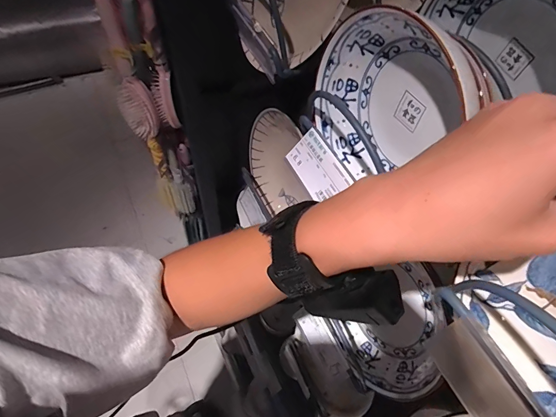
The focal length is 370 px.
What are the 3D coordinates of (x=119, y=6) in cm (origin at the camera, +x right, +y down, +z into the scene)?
(-22.8, -29.2, 53.2)

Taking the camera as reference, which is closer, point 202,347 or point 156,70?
point 156,70

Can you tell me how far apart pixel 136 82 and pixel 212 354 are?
106.1 centimetres

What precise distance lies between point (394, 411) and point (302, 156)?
65.2 cm

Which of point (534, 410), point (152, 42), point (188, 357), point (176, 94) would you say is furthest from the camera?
point (188, 357)

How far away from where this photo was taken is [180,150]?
2.551 feet

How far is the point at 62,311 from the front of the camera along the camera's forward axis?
24.1cm

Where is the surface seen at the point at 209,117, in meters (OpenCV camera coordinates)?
(-0.135, -0.179, 0.723)

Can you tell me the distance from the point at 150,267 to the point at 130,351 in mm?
62

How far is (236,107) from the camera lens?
0.725 metres

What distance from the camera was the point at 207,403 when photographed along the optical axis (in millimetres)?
1279

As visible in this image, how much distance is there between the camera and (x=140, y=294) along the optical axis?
283 mm

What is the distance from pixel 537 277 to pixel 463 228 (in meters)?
0.117

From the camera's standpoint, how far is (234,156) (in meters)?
0.829

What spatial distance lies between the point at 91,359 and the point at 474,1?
40.7 centimetres

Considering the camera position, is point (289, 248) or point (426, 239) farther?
point (289, 248)

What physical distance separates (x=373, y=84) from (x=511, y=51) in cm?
11.3

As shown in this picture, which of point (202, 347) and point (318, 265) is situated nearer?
point (318, 265)

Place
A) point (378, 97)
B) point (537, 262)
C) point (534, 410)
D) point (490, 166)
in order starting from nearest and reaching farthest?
point (490, 166)
point (534, 410)
point (537, 262)
point (378, 97)

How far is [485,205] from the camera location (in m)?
0.164

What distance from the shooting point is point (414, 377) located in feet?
1.352

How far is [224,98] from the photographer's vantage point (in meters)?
0.694

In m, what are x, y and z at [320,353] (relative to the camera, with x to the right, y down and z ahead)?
(0.055, 0.187, 0.476)
